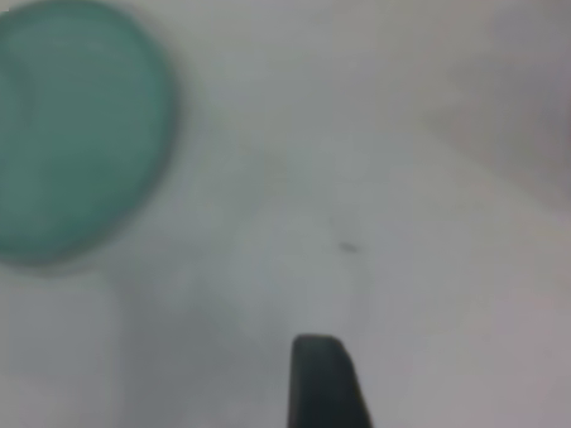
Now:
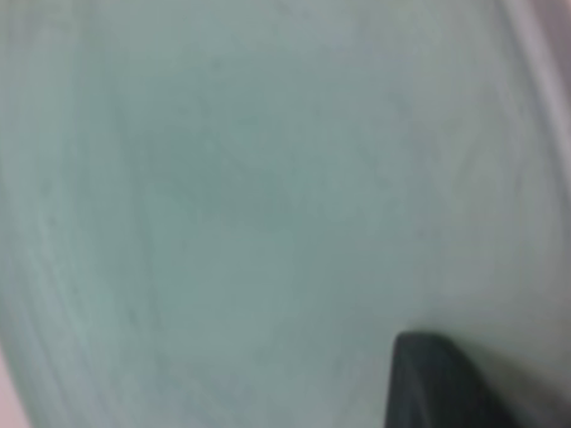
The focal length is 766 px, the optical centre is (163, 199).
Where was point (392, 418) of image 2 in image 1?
on the gripper
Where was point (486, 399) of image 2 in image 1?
on the gripper
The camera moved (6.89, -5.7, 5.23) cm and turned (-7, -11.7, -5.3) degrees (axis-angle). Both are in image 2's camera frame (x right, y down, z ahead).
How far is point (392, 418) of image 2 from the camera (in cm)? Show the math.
Same point in image 1: it moves with the camera, so can't triangulate
Depth ≈ 12.4 cm
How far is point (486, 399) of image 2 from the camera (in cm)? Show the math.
Same point in image 1: it moves with the camera, so can't triangulate
Depth ≈ 10.4 cm
